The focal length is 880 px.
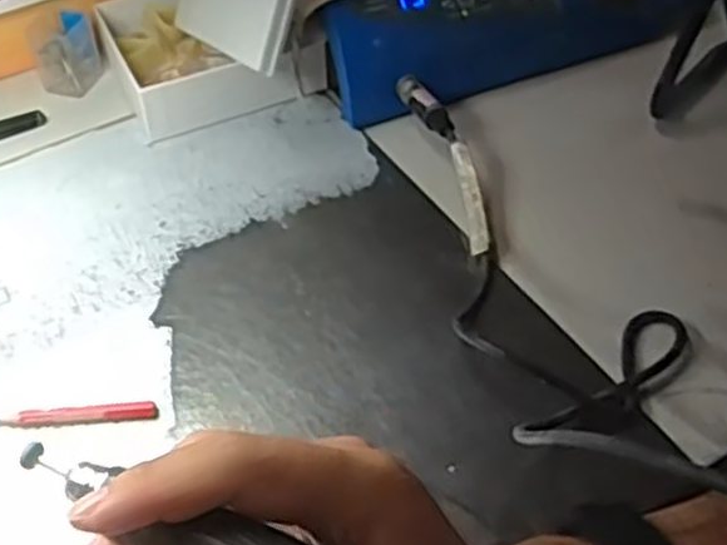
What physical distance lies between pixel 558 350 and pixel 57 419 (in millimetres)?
238

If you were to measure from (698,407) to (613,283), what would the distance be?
76 mm

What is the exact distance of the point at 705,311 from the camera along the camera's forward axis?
1.490 feet

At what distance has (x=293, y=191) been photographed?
51.0 cm

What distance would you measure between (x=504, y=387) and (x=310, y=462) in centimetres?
19.9

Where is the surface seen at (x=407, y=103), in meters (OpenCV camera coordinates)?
(0.026, -0.103, 0.534)

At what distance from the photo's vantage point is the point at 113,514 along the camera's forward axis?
228mm

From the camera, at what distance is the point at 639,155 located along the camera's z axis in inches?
21.21

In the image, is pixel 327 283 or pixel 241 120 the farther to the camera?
pixel 241 120

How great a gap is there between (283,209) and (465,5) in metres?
0.18

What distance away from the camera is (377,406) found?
16.23 inches

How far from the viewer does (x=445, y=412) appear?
40.9cm

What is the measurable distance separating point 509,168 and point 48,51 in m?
0.32

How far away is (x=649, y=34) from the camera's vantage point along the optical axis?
59.5cm

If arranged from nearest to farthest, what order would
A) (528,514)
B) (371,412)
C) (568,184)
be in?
(528,514) < (371,412) < (568,184)

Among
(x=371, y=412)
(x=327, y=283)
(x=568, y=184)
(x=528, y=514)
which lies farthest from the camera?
(x=568, y=184)

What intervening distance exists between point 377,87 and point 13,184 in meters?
0.23

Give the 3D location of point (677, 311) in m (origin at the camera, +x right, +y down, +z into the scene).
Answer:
(0.151, 0.018, 0.452)

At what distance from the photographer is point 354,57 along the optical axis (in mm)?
525

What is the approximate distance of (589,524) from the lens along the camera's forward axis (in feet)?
1.03

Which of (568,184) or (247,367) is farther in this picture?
(568,184)

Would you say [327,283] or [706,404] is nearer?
[706,404]

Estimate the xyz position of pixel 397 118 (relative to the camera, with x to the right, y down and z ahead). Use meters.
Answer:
(0.021, -0.097, 0.552)
